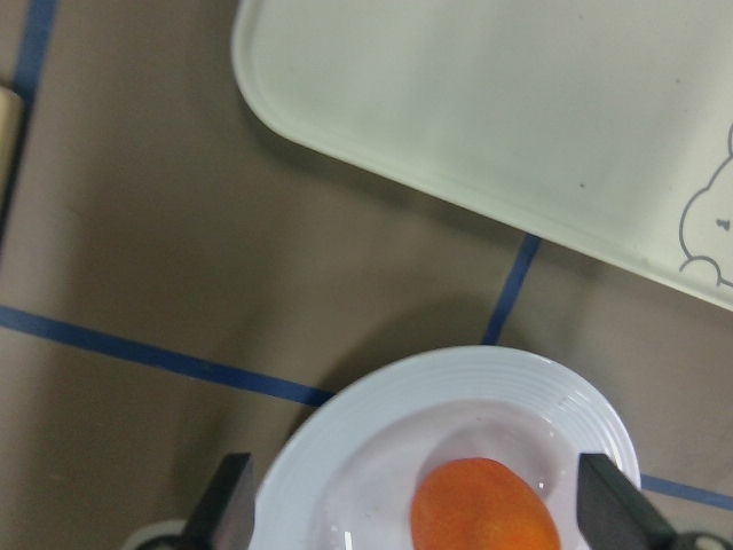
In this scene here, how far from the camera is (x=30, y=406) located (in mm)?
247

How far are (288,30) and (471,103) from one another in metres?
0.091

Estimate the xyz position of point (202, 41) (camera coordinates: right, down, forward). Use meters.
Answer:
(-0.071, -0.100, 0.225)

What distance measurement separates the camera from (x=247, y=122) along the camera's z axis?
0.237 m

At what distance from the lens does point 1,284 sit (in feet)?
0.759

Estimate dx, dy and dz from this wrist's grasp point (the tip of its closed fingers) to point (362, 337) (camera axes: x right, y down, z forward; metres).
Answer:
(-0.016, -0.026, 0.114)

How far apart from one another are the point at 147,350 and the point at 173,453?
57 millimetres

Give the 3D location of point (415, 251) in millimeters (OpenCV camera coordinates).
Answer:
(23, -13, 269)

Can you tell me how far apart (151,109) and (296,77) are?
6.3 centimetres

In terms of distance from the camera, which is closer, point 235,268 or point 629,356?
point 235,268

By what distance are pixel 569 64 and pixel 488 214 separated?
0.083 meters

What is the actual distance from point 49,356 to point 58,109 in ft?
0.362

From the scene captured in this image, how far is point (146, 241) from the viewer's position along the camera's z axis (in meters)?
0.240

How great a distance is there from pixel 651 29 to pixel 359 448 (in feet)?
0.836

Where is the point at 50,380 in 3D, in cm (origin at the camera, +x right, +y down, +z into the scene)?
(-14.8, 4.8, 24.6)

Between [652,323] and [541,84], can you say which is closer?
[541,84]

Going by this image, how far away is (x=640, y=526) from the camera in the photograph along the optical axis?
11.1 centimetres

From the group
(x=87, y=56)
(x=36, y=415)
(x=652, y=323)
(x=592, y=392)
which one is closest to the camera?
(x=87, y=56)

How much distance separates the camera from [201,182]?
23.9 cm

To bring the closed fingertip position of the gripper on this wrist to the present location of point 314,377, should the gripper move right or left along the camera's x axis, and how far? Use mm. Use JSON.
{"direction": "left", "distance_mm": 41}

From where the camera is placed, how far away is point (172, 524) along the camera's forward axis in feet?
0.905

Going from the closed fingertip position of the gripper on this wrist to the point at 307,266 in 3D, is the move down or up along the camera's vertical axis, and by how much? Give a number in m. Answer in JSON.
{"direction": "up", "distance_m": 0.063}

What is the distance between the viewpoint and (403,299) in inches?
10.77

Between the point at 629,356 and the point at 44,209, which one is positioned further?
the point at 629,356

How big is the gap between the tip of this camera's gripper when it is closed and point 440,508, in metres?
0.117

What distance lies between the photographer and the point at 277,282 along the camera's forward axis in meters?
0.257

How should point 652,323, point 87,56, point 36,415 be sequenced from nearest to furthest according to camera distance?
1. point 87,56
2. point 36,415
3. point 652,323
